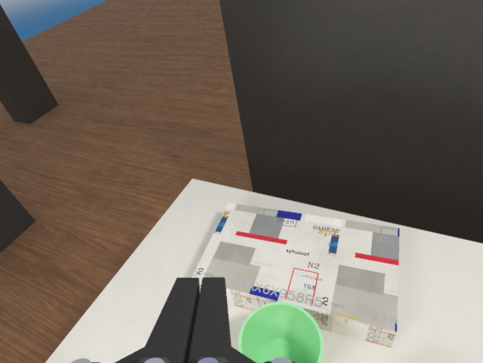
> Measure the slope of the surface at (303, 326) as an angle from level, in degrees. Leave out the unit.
81
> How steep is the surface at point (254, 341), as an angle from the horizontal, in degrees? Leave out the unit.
76
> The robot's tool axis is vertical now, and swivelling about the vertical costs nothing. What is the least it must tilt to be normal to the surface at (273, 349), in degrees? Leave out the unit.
0
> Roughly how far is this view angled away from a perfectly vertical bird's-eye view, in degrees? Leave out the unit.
49
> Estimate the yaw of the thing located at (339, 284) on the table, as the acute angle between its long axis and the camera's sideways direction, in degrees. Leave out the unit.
19
